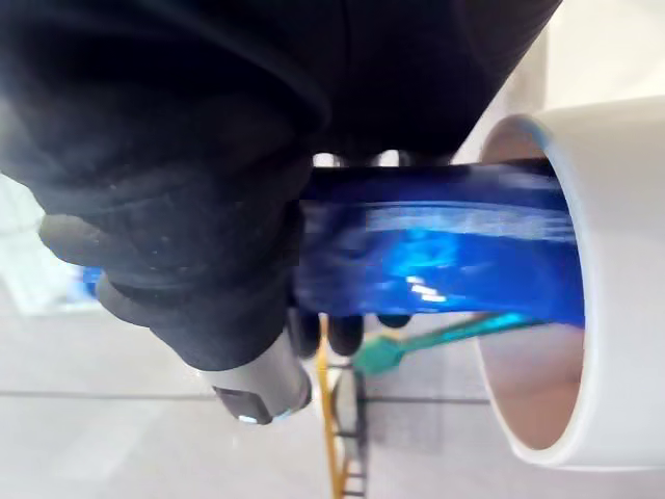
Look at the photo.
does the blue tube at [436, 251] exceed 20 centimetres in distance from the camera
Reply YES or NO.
NO
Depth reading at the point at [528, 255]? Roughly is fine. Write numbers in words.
nine centimetres
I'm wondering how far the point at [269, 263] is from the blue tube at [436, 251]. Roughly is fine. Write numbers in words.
five centimetres
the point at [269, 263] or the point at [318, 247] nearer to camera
the point at [269, 263]
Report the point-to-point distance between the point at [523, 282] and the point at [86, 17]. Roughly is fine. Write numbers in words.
twelve centimetres
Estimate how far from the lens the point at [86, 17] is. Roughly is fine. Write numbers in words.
three centimetres
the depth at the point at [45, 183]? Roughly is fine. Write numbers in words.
five centimetres
